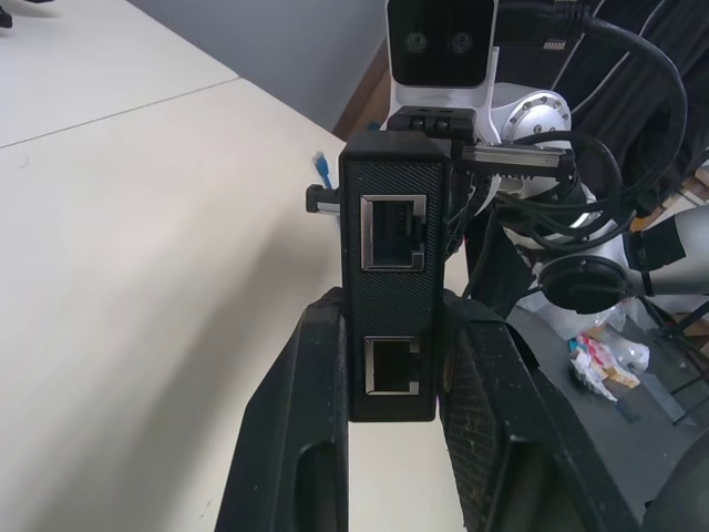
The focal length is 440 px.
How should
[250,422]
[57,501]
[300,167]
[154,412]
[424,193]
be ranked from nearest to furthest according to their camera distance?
[250,422], [424,193], [57,501], [154,412], [300,167]

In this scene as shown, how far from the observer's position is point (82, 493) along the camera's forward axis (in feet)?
0.557

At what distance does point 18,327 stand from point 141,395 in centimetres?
6.5

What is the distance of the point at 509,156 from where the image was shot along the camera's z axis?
0.173 m

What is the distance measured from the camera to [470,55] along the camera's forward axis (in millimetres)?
170

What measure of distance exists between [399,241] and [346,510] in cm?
4.8

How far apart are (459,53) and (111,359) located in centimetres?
21.3

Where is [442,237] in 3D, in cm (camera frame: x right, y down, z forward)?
(1.7, -0.6, 8.5)

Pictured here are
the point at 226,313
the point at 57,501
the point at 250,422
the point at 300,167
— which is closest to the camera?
the point at 250,422

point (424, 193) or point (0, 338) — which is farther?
point (0, 338)

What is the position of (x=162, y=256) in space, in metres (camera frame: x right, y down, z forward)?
(-0.127, -0.007, 0.288)

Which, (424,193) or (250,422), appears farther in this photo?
(424,193)

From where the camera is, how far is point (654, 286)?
1.106 feet

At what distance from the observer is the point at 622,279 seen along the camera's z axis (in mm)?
325

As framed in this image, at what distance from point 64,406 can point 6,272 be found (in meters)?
0.084

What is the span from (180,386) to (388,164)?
19.2cm

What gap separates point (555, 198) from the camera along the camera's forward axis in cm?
30.9

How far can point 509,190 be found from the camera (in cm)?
30.6

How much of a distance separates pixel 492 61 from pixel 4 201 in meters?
0.274

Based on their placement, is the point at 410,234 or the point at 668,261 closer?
the point at 410,234

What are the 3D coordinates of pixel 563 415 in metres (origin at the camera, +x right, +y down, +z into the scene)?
(0.030, 0.021, 0.062)

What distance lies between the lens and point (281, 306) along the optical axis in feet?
1.029

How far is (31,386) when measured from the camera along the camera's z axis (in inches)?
7.40
